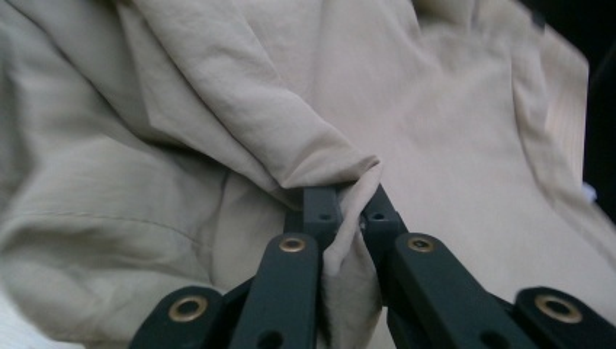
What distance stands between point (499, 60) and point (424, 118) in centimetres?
13.0

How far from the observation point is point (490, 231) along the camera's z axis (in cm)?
19.8

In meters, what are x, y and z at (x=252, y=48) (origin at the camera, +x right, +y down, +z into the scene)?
(-0.021, -0.047, 0.117)

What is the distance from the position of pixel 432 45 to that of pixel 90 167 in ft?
0.853

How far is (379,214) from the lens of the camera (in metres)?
0.082

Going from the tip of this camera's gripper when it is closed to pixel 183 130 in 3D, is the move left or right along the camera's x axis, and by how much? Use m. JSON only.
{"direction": "left", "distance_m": 0.055}

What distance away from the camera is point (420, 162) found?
205 mm

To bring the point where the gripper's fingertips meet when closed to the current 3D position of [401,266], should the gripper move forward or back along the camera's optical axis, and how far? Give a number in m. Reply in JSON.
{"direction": "back", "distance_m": 0.047}

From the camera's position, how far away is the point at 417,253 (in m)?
0.068

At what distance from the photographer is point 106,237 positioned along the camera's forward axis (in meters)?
0.093

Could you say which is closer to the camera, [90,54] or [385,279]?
[385,279]

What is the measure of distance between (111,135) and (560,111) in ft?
1.189

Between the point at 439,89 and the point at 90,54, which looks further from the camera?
the point at 439,89

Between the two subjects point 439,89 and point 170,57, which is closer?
point 170,57

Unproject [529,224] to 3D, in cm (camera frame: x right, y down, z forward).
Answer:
(14.8, 3.3, 20.9)

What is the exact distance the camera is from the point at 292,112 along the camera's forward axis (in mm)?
112

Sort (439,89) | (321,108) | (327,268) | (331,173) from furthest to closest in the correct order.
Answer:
1. (439,89)
2. (321,108)
3. (331,173)
4. (327,268)

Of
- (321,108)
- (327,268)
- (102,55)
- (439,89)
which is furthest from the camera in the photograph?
(439,89)

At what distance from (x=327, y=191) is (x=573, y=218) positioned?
22.3 centimetres

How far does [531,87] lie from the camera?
10.95 inches

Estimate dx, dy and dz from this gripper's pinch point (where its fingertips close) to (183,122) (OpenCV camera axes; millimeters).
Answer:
(-55, -27, 2)

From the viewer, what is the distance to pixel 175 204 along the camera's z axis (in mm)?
120

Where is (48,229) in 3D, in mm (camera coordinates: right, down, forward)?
(-71, 15, 86)

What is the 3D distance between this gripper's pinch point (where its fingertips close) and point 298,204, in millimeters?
15

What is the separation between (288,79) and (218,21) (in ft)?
0.216

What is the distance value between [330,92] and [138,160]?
0.116 m

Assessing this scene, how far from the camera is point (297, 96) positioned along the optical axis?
120 mm
